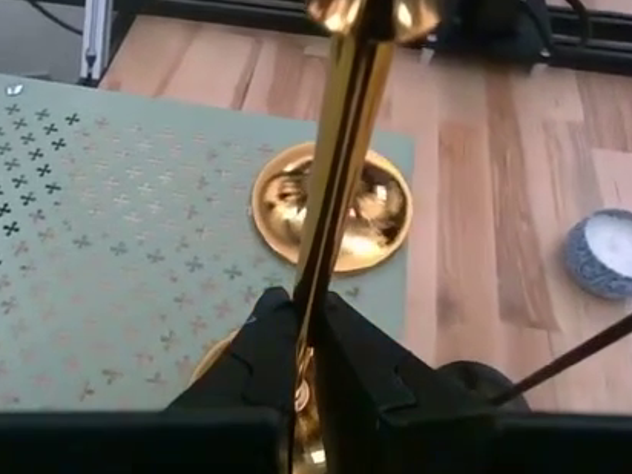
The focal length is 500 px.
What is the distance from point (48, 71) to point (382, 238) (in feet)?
5.899

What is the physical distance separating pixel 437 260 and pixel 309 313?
30.6 centimetres

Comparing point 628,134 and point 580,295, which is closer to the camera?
point 580,295

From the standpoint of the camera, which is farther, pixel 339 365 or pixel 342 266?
pixel 342 266

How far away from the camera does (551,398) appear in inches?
13.26

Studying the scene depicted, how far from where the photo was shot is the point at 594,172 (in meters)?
0.446

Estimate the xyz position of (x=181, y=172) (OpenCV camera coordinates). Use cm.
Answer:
(-6.1, -2.9, 21.7)

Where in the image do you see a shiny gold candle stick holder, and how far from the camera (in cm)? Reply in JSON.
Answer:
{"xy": [339, 178], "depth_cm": 7.8}

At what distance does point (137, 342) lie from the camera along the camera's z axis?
0.573 ft

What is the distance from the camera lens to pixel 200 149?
0.224 m

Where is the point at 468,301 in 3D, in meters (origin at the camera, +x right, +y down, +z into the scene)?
(0.107, 0.046, 0.368)

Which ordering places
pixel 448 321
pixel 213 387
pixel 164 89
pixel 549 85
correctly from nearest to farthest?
pixel 213 387, pixel 448 321, pixel 164 89, pixel 549 85

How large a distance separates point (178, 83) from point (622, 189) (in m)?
0.398

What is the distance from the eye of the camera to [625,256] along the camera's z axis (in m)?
0.360

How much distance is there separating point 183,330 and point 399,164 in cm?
12.0

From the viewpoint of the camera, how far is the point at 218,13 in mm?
509

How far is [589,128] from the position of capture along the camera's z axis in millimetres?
475

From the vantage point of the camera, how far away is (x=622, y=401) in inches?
13.41
